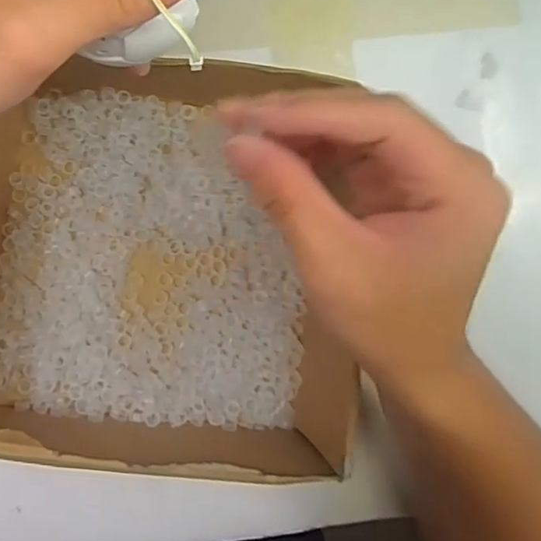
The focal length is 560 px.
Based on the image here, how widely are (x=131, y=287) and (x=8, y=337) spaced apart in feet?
0.254

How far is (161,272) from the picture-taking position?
1.129ft

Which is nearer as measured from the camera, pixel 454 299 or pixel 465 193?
pixel 465 193

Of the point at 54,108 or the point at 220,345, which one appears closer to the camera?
the point at 54,108

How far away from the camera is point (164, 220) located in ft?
1.110

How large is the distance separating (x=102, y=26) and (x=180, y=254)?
19.9 cm

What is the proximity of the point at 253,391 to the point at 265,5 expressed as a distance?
23.9cm

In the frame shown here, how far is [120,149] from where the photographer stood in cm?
32.3

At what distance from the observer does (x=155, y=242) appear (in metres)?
0.341

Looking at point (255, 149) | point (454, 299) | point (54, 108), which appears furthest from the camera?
point (54, 108)

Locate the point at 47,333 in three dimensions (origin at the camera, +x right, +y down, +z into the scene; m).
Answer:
(-0.133, 0.037, 0.324)

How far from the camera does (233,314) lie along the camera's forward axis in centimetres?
35.6

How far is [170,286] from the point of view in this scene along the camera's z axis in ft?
1.137

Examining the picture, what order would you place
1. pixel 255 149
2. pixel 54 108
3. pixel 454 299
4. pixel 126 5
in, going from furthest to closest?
1. pixel 54 108
2. pixel 454 299
3. pixel 255 149
4. pixel 126 5

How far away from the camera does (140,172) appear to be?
1.086 ft

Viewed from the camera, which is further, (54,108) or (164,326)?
(164,326)

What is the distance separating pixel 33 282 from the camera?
0.322m

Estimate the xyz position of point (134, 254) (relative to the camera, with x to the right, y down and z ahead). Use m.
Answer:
(-0.085, -0.010, 0.338)

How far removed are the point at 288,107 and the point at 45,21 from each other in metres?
0.086

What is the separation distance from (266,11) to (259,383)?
0.231m

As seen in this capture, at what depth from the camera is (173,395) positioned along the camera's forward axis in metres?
0.348

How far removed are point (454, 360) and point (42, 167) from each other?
236 mm

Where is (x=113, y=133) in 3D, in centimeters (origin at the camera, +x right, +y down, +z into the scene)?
(-9.5, -8.2, 32.0)
